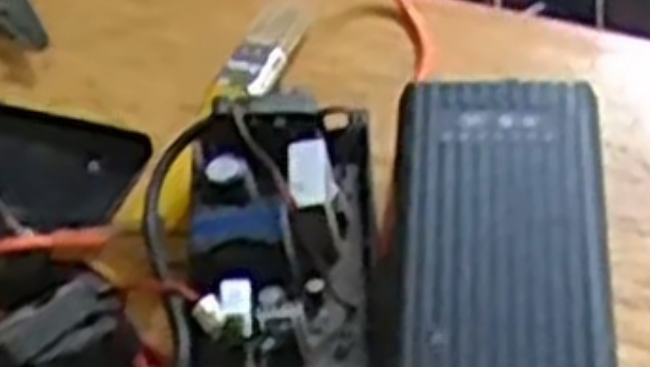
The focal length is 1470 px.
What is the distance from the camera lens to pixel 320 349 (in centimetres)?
50.7

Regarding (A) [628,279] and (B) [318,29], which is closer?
(A) [628,279]

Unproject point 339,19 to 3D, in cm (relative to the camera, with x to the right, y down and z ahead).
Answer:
(0.6, -7.3, 65.6)

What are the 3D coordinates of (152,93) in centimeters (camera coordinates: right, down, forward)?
(-7.4, -3.8, 63.7)

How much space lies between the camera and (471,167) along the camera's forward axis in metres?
0.509

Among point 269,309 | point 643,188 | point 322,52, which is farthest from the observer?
point 322,52

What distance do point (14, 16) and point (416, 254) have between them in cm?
26.6

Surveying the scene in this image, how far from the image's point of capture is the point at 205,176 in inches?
21.25

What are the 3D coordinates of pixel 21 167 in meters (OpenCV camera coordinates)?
(-0.127, -0.007, 0.620)

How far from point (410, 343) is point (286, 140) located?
12.6 cm

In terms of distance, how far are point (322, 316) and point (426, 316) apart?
0.191 feet

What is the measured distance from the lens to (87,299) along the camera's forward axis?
0.519 meters

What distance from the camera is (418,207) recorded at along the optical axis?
1.641ft

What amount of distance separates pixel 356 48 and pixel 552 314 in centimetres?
21.7

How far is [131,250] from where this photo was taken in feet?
1.798

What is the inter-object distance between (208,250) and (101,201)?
0.102 meters

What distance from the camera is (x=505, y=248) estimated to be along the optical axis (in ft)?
1.573

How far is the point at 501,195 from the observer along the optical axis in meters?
0.496

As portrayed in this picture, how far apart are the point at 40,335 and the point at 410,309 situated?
0.131m

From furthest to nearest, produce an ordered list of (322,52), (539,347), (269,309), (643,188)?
(322,52), (643,188), (269,309), (539,347)

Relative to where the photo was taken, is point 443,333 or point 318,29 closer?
point 443,333

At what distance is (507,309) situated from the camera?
1.522ft
